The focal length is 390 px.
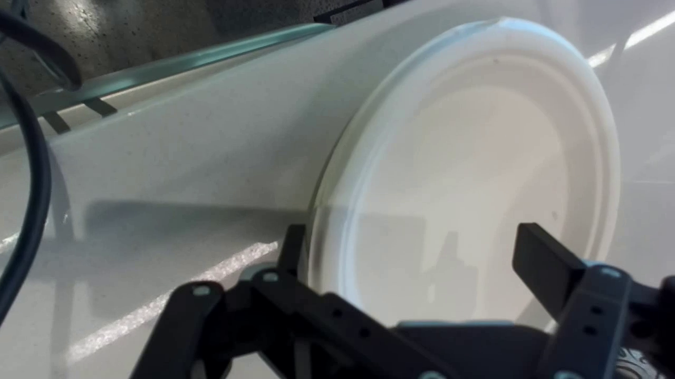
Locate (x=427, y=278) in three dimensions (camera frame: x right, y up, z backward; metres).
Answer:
(0.050, -0.049, -0.218)

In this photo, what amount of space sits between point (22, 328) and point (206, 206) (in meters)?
0.078

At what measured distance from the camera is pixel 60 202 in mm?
138

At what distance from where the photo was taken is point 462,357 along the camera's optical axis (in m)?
0.085

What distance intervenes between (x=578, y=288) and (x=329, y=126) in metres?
0.114

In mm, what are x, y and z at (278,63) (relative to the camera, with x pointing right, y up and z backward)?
(-25, 53, -160)

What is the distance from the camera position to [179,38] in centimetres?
89.1

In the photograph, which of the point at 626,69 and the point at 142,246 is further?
the point at 626,69

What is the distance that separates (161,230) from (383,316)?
120mm

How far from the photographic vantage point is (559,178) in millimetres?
249

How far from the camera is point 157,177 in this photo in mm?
150

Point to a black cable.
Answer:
(32,211)

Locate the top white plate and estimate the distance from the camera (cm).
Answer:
(470, 157), 21.2 cm

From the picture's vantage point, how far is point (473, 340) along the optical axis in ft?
0.298

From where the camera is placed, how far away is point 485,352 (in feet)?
0.285

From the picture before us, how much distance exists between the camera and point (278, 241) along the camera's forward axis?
177 mm

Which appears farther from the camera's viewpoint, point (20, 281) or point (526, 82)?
point (526, 82)

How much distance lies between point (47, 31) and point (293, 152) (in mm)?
898

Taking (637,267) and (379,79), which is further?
(637,267)
